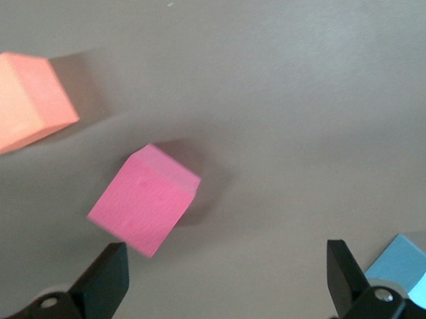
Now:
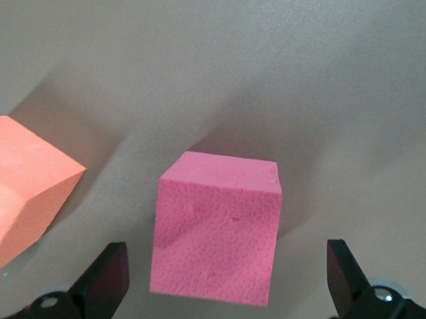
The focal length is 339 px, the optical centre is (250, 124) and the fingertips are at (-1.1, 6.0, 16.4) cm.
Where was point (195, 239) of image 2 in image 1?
[132, 199]
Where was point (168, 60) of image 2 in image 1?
[169, 84]
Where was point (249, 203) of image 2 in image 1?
[173, 194]
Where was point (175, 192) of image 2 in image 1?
[136, 167]
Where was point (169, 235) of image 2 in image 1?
[118, 190]
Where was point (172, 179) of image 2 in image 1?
[137, 158]
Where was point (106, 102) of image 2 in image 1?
[116, 87]
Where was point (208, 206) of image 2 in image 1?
[149, 184]
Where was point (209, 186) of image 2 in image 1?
[156, 173]
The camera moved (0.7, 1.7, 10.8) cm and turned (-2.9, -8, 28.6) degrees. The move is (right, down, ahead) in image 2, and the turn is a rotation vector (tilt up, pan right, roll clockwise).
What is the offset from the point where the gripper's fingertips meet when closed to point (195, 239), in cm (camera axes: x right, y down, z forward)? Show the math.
In image 1: (132, 199)
Lens distortion: small
Without the rotation = (132, 199) rotated by (2.9, 8, -28.6) degrees = (226, 214)
Disparity in x = 226 − 195 = 31 px
Pixels from centre = 226 − 250 = -24 px
Depth = (focal length × move right − pixels from centre × move ahead) / disparity = (339 × 0.7 − (-24) × 10.8) / 31 = (237.3 − (-259.2)) / 31 = 496.5 / 31 = 16.0 cm
Right of the camera = (x − centre x) × depth / focal length = (195 − 250) × 16.0 / 339 = -2.6 cm
Down from the camera = (y − centre y) × depth / focal length = (239 − 124) × 16.0 / 339 = 5.4 cm
Offset = (right, down, depth) − fingertips = (-2.6, 5.4, 16.0) − (-1.1, 6.0, 16.4) = (-1.5, -0.6, -0.4) cm
Would the fingertips close on that exact spot? yes
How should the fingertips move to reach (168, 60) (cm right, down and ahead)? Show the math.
In image 1: (169, 84)
Lens distortion: small
Without the rotation = (169, 84) rotated by (2.9, 8, -28.6) degrees = (203, 100)
Disparity in y = 100 − 60 = 40 px
Pixels from centre = 100 − 124 = -24 px
Depth = (focal length × move down − pixels from centre × move ahead) / disparity = (339 × 1.7 − (-24) × 10.8) / 40 = (576.3 − (-259.2)) / 40 = 835.5 / 40 = 20.9 cm
Right of the camera = (x − centre x) × depth / focal length = (168 − 250) × 20.9 / 339 = -5.1 cm
Down from the camera = (y − centre y) × depth / focal length = (60 − 124) × 20.9 / 339 = -3.9 cm
Offset = (right, down, depth) − fingertips = (-5.1, -3.9, 20.9) − (-1.1, 6.0, 16.4) = (-4.0, -9.9, 4.5) cm
Would the fingertips close on that exact spot? no
